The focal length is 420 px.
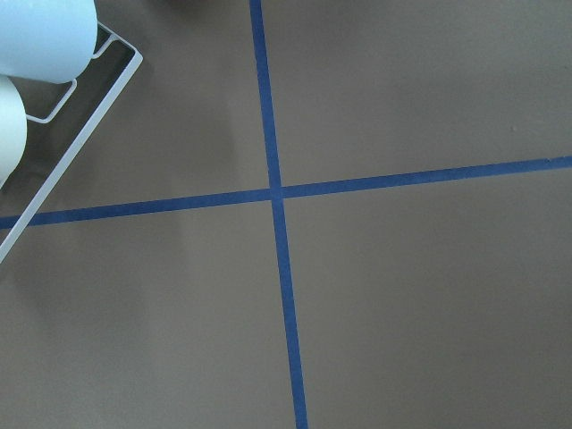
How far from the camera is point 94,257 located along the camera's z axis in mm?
346

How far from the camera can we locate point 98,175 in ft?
1.14

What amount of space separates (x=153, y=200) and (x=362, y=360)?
0.22 meters

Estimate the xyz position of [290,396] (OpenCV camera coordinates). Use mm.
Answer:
(4, 151, 349)

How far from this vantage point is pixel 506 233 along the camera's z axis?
35.2 centimetres

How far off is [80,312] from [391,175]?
0.28 meters

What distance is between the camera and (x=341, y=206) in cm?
35.0

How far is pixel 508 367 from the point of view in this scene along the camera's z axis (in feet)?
1.15

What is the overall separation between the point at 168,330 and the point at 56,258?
0.362ft

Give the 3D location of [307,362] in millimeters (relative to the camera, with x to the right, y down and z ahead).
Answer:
(17, 122, 349)

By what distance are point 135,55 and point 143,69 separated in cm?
1.2

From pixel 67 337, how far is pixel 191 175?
0.558 ft

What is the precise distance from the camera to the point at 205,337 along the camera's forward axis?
34.8 cm

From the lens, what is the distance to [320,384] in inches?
13.75

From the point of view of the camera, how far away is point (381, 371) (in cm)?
35.0

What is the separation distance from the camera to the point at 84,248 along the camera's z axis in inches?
13.63

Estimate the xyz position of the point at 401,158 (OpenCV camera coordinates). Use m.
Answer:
(0.097, -0.049, 0.351)

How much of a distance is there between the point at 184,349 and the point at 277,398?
88mm
